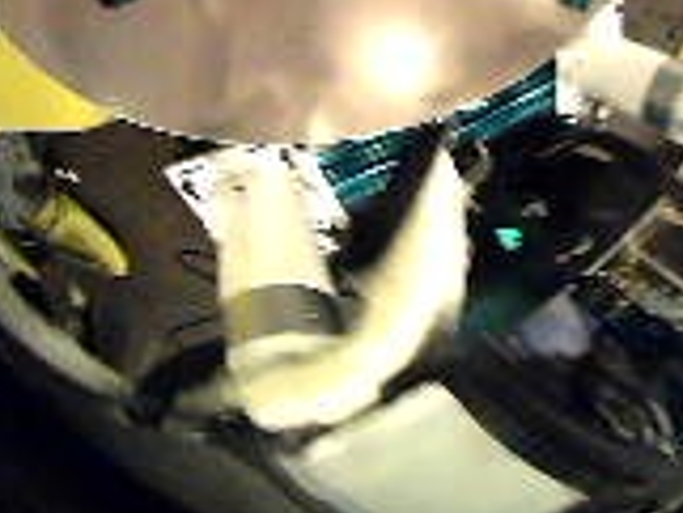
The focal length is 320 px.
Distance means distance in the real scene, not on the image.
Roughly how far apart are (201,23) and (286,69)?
63 mm

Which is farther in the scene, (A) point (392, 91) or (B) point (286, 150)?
(B) point (286, 150)

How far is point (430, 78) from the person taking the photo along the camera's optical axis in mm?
222

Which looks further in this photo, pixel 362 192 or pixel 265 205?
pixel 362 192

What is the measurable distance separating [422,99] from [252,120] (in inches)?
5.17

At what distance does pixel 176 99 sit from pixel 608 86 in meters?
0.440

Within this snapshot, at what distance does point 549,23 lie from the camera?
197 millimetres

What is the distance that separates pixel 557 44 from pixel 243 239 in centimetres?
34.8

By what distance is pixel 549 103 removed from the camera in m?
0.358

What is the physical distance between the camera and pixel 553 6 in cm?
18.3

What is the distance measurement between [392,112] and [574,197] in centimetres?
28.4

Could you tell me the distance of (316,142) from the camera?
0.253 meters

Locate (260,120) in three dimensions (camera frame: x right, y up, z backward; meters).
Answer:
(-0.060, 0.087, -0.230)

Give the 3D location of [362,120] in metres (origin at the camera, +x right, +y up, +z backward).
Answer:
(0.014, 0.100, -0.243)

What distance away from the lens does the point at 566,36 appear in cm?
21.3

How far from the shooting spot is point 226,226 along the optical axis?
1.114 ft

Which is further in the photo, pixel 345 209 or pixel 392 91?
pixel 345 209

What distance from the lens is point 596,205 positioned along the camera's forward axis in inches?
13.46

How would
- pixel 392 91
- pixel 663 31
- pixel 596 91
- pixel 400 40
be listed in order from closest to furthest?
1. pixel 400 40
2. pixel 392 91
3. pixel 596 91
4. pixel 663 31

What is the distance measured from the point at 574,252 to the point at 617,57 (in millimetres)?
239

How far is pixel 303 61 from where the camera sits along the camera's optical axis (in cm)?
19.5

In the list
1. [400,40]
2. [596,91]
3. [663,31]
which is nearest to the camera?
[400,40]

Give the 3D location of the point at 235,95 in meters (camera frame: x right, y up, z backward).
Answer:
(-0.076, 0.095, -0.211)
